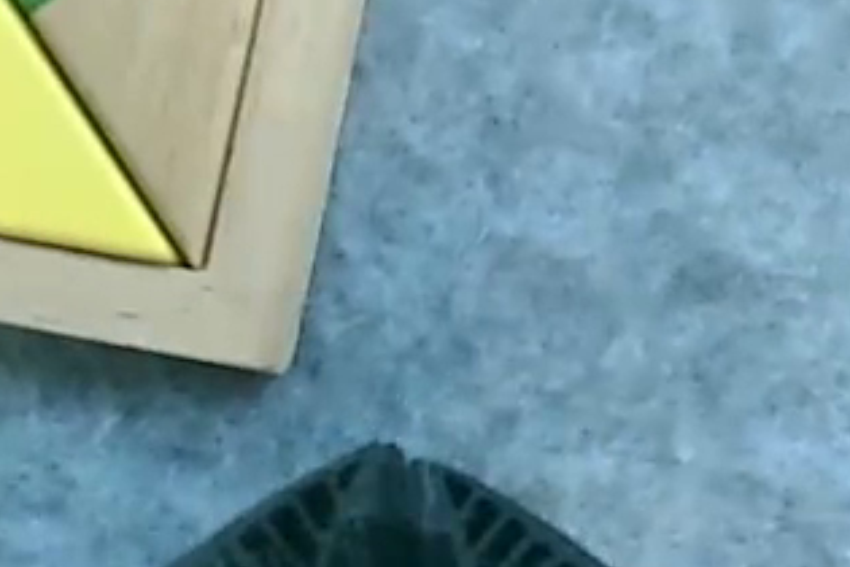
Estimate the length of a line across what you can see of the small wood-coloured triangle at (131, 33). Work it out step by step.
Real size: about 2.3 cm
Endpoints: (36, 13), (245, 58)
Size in the image = sqrt((245 - 36)^2 + (58 - 13)^2) = 214 px
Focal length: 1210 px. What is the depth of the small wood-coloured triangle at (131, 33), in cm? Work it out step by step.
Distance = focal length * real size / size in the image = 1210 * 2.3 / 214 = 13.0 cm
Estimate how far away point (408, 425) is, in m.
0.14
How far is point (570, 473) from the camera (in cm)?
13.4
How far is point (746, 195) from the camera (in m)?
0.14
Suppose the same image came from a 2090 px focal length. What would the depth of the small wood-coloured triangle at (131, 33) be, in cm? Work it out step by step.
Distance = focal length * real size / size in the image = 2090 * 2.3 / 214 = 22.5 cm
